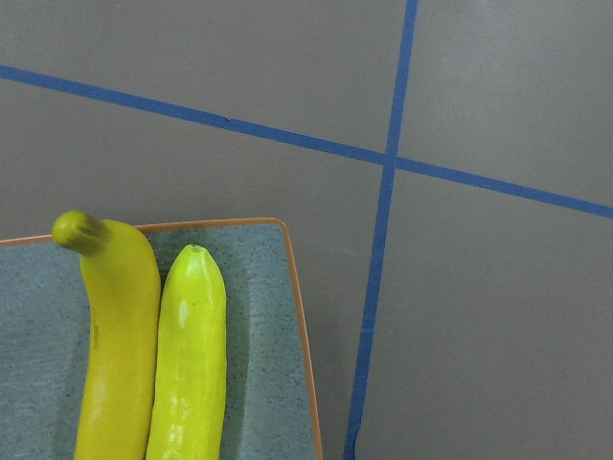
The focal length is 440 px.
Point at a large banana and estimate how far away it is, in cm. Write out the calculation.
Location: (190, 374)
Edges: (158, 351), (225, 357)
Apparent span = sqrt((225 - 158)^2 + (357 - 351)^2) = 67 px
True span: about 3.6 cm
Distance = focal length * true span / apparent span = 440 * 3.6 / 67 = 23.6 cm
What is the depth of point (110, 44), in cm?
34.3
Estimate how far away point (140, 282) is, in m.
0.23
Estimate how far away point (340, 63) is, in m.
0.37
